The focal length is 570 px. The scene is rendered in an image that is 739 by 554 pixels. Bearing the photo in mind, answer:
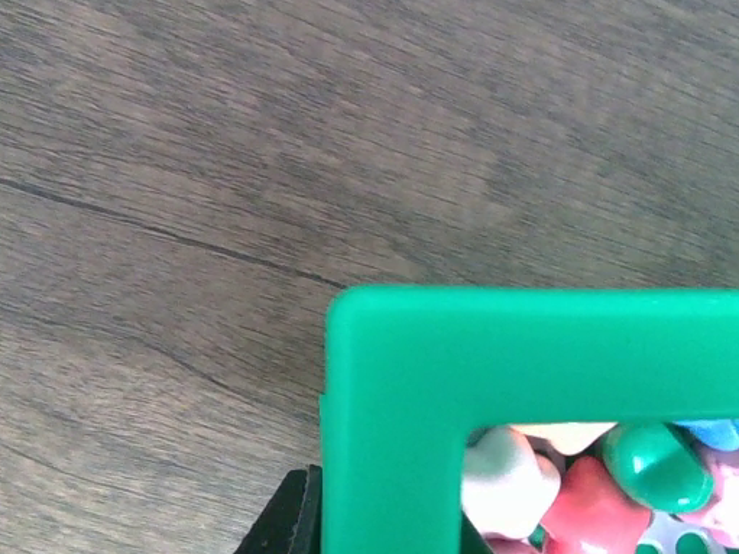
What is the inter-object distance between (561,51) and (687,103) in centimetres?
3.1

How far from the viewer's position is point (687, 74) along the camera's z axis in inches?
4.96

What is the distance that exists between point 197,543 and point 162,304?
0.169ft

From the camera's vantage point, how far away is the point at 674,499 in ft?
0.344

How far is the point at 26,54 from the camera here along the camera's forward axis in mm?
106

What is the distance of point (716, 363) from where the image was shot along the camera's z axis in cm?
5.4

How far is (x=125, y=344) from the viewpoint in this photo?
0.113m

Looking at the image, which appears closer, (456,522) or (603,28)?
(456,522)

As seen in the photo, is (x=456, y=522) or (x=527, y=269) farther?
(x=527, y=269)

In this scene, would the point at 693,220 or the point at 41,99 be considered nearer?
the point at 41,99

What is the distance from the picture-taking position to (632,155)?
4.94 inches

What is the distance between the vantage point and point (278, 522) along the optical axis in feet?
0.229

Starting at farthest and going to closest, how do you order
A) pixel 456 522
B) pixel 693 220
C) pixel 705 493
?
pixel 693 220
pixel 705 493
pixel 456 522

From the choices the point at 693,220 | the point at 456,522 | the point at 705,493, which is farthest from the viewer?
the point at 693,220

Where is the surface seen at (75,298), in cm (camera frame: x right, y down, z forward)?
(-5.8, 0.4, 11.1)

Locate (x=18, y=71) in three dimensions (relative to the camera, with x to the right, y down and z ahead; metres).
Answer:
(-0.067, -0.039, 0.106)

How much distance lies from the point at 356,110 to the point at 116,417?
80mm

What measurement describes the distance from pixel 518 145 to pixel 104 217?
0.282 feet

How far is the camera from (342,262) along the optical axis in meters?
0.118

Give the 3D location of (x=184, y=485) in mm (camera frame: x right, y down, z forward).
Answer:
(-39, 44, 117)

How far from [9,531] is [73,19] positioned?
10.3 cm

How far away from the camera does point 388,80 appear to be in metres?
0.117

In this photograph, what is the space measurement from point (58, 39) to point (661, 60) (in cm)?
12.4
